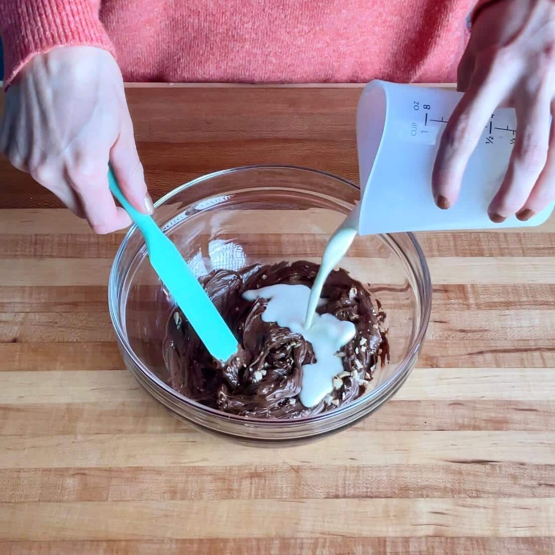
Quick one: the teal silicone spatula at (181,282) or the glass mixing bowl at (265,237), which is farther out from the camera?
The glass mixing bowl.
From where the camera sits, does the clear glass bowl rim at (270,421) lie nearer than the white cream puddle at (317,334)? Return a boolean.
True
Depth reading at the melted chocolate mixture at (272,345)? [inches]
About 24.8 in.
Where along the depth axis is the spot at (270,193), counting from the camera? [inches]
About 27.7 in.
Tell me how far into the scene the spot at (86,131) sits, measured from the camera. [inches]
About 21.9 in.
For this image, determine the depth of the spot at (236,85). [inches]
About 31.4 in.
